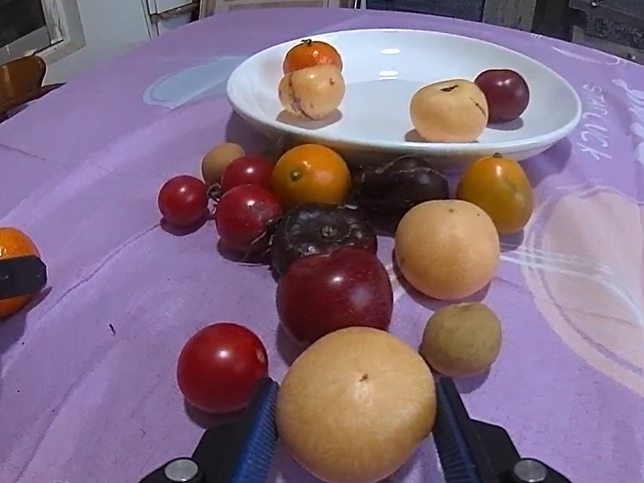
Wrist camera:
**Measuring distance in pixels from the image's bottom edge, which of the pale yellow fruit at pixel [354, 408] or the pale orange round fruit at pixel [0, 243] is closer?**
the pale yellow fruit

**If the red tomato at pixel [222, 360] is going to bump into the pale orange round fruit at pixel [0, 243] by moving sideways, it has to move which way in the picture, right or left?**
left

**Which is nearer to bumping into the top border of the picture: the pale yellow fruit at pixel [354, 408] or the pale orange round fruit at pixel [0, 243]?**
the pale orange round fruit

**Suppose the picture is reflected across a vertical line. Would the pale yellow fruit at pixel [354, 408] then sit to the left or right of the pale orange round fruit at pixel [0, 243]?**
left

